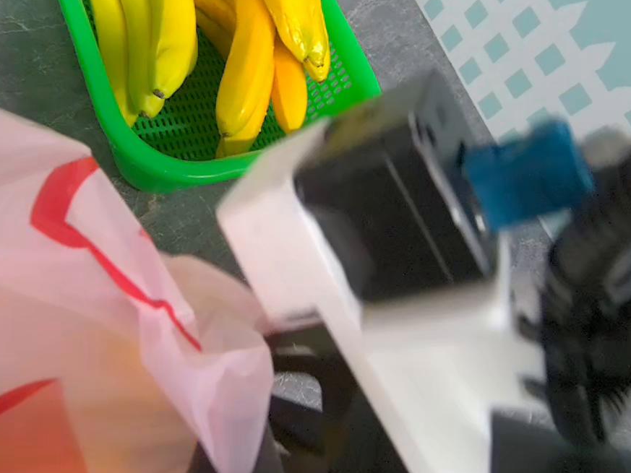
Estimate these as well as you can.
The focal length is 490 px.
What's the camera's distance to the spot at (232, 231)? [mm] around 92 mm
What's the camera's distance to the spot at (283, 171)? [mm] around 87 mm
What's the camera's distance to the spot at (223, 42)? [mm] around 459 mm
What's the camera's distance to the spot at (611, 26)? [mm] around 651 mm
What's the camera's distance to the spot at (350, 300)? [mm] around 90 mm
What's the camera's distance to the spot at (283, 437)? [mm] around 158 mm
